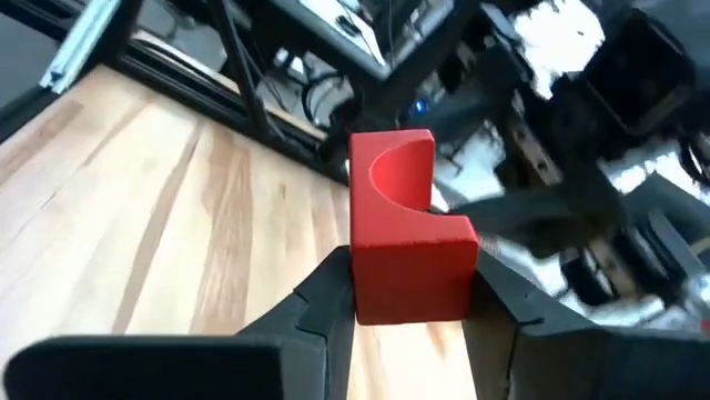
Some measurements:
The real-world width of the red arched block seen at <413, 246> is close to 2.8 cm.
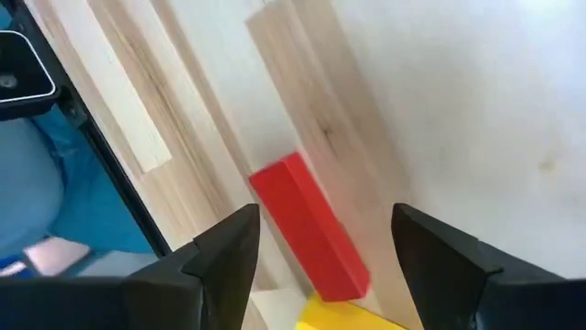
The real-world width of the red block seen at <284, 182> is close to 2.5 cm.
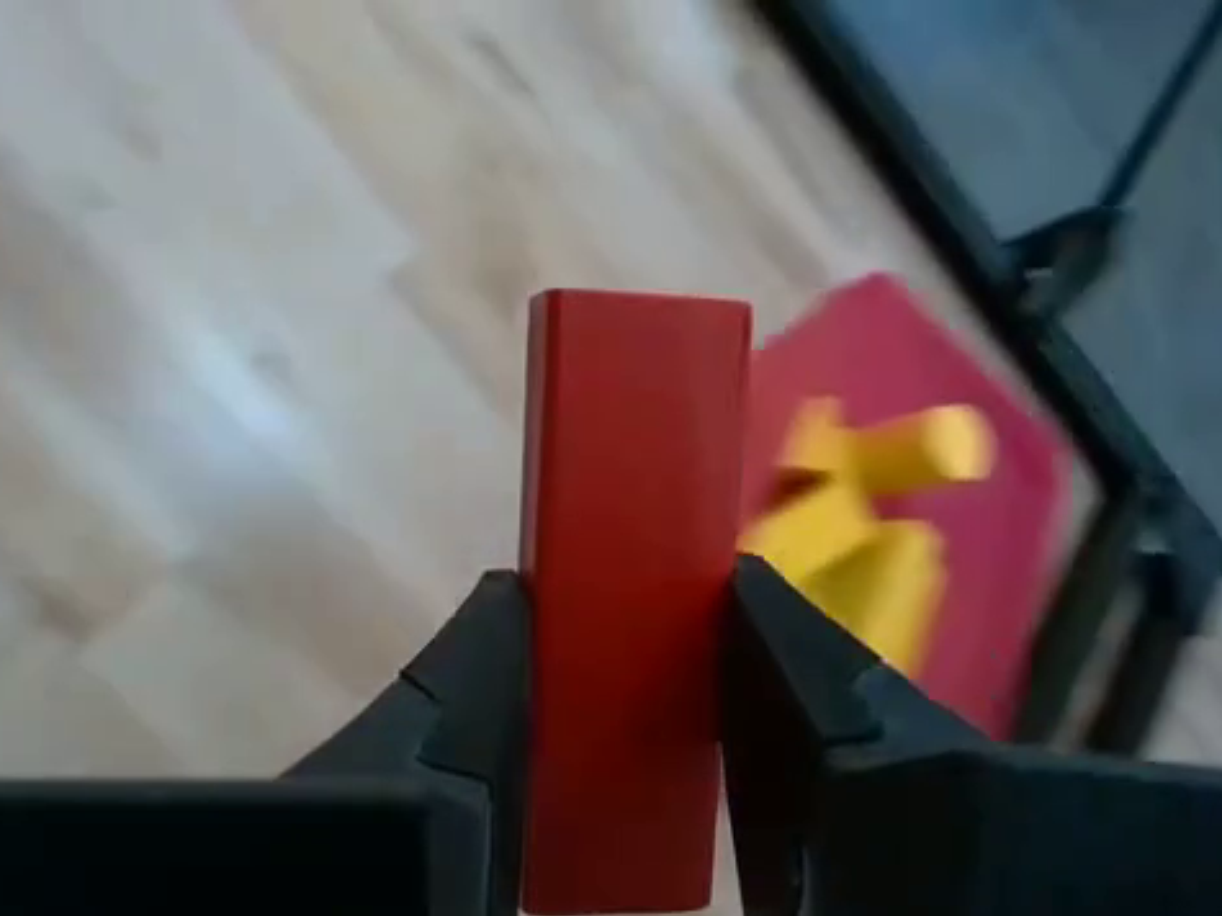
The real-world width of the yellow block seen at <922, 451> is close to 2.8 cm.
